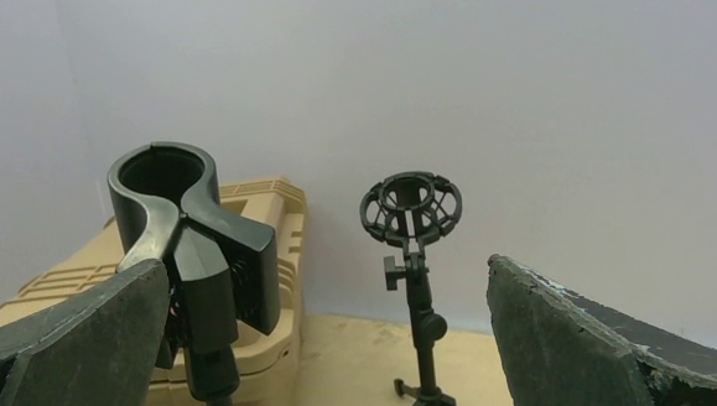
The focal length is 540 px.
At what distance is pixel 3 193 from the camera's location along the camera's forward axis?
80.5 cm

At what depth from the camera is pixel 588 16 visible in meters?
0.577

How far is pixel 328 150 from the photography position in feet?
2.455

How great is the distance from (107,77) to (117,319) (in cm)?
88.8

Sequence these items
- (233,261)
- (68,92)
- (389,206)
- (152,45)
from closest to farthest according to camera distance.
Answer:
(233,261) < (389,206) < (152,45) < (68,92)

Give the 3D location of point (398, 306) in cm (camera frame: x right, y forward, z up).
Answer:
(5.5, 77.6, -14.8)

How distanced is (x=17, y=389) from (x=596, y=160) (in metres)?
0.634

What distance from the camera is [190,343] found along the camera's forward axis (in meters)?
0.180

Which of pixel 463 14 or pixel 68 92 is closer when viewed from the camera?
pixel 463 14

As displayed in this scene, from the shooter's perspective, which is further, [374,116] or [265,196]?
[374,116]

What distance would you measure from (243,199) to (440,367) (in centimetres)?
30.4

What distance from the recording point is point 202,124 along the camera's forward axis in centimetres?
82.3

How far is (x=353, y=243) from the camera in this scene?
779mm

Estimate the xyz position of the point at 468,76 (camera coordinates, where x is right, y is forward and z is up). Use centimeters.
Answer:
(12.9, 64.4, 15.0)

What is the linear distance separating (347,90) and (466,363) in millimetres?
372

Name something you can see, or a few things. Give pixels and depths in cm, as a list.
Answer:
- round shock mount [411,211]: 48.9 cm

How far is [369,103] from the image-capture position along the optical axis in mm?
703

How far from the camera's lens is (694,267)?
612 mm
